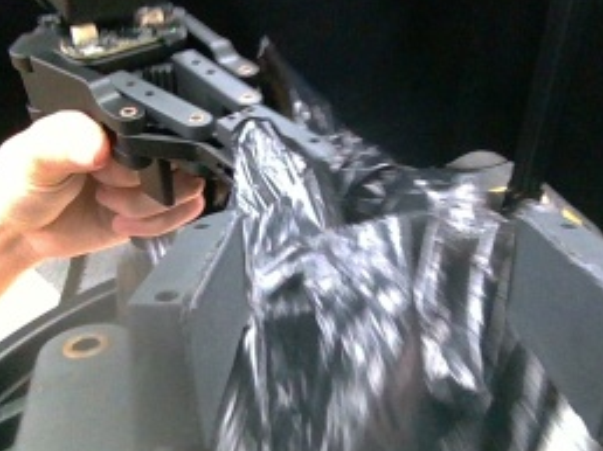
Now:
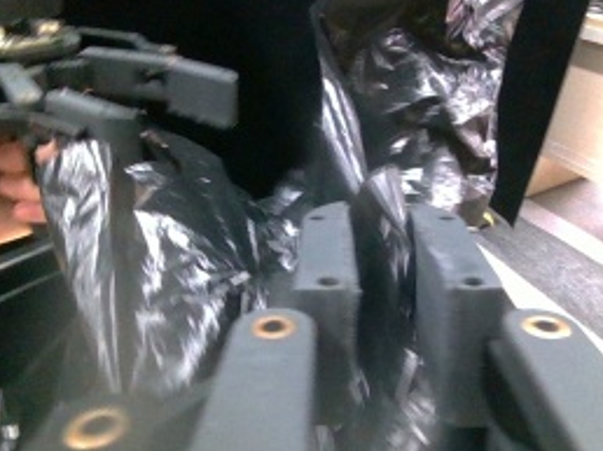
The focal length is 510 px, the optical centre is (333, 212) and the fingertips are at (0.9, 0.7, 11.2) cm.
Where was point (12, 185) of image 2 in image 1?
[114, 198]
